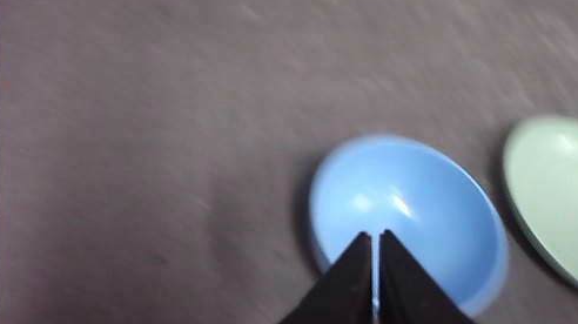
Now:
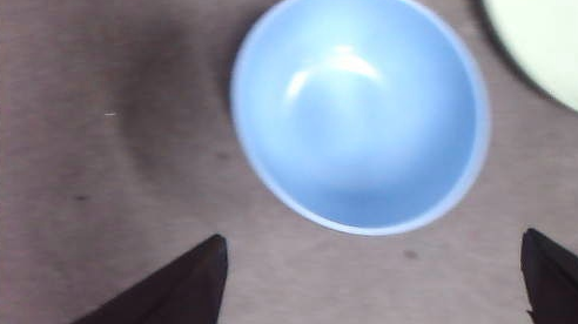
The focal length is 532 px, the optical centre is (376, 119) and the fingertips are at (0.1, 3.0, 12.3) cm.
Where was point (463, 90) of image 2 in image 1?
[488, 234]
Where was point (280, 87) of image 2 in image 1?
[345, 208]
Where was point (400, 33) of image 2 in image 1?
[441, 188]
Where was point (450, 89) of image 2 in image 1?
[476, 232]
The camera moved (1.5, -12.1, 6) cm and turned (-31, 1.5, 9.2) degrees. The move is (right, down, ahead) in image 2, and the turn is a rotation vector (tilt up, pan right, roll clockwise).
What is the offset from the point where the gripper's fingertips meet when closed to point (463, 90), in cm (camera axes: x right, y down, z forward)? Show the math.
In image 1: (488, 234)
Lens distortion: small
Without the rotation = (488, 234) rotated by (31, -1.5, -9.2) degrees = (471, -80)
Shift in y = -80 − 90 = -170 px
Pixels from centre = -80 − 119 = -199 px
Depth = (focal length × move down − pixels from centre × move ahead) / shift = (532 × (-12.1) − (-199) × 6) / (-170) = (-6437.2 − (-1194)) / (-170) = -5243.2 / (-170) = 30.8 cm
Right of the camera = (x − centre x) × depth / focal length = (463 − 376) × 30.8 / 532 = 5.0 cm
Down from the camera = (y − centre y) × depth / focal length = (90 − 119) × 30.8 / 532 = -1.7 cm
From the fingertips = (right, down, depth) − fingertips = (5.0, -1.7, 30.8) − (0.1, 3.0, 12.3) = (4.9, -4.7, 18.5) cm
If I closed now, would that point be between the fingertips? no
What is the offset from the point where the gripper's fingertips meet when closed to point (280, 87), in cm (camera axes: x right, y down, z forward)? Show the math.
In image 1: (345, 208)
Lens distortion: small
Without the rotation = (345, 208) rotated by (31, -1.5, -9.2) degrees = (319, -84)
Shift in y = -84 − 87 = -171 px
Pixels from centre = -84 − 119 = -203 px
Depth = (focal length × move down − pixels from centre × move ahead) / shift = (532 × (-12.1) − (-203) × 6) / (-171) = (-6437.2 − (-1218)) / (-171) = -5219.2 / (-171) = 30.5 cm
Right of the camera = (x − centre x) × depth / focal length = (280 − 376) × 30.5 / 532 = -5.5 cm
Down from the camera = (y − centre y) × depth / focal length = (87 − 119) × 30.5 / 532 = -1.8 cm
From the fingertips = (right, down, depth) − fingertips = (-5.5, -1.8, 30.5) − (0.1, 3.0, 12.3) = (-5.6, -4.8, 18.2) cm
If I closed now, would that point be between the fingertips? no
